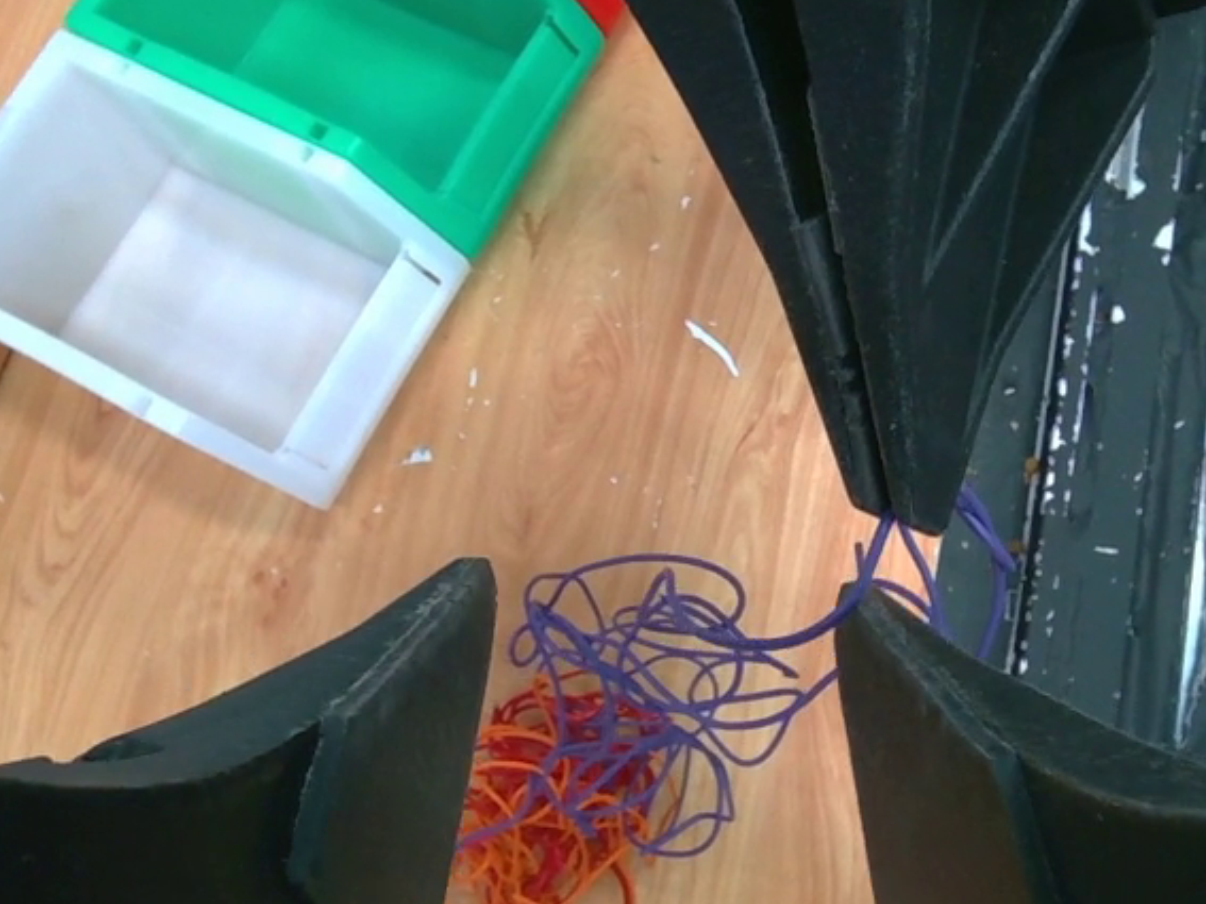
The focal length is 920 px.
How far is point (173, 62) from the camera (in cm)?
35.8
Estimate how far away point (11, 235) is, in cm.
37.4
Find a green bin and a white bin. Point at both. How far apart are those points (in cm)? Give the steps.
Green bin: pixel (415, 60), depth ≈ 44.2 cm
White bin: pixel (164, 247), depth ≈ 42.6 cm
Gap across the image ≈ 14.7 cm
Depth gap = 44.2 - 42.6 = 1.6 cm
Distance = √(gap across the image² + depth gap²) = √(14.7² + 1.6²) = 14.8 cm
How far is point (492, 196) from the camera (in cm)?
38.9
